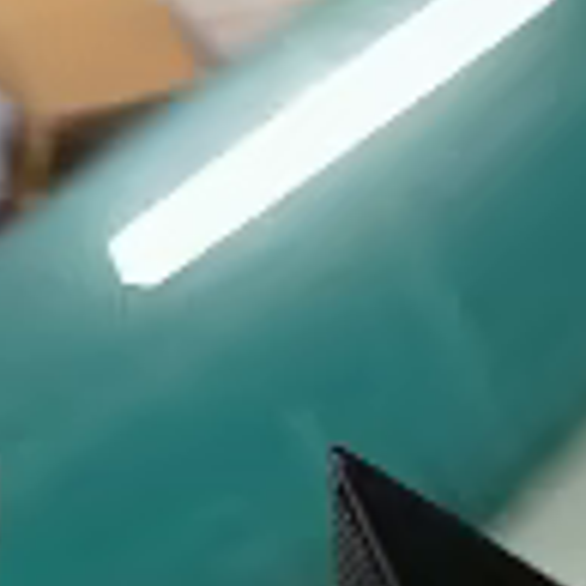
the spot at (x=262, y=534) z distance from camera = 43.6 centimeters
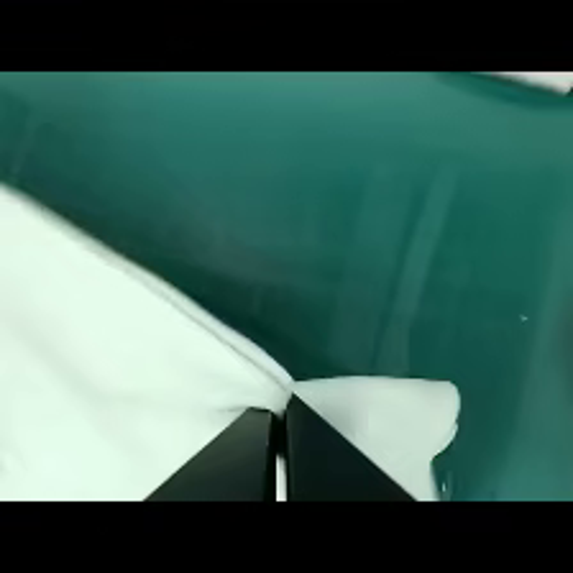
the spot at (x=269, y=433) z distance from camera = 13.9 centimeters
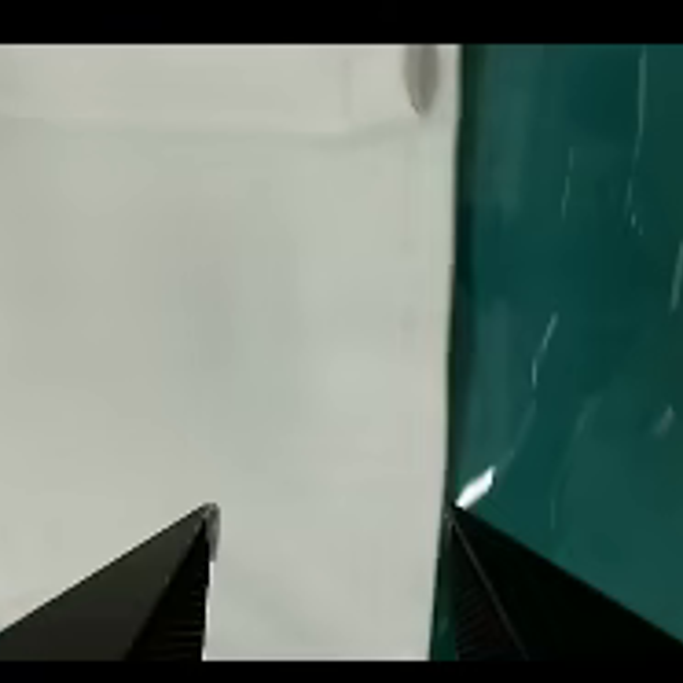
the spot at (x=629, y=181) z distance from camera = 25.1 centimeters
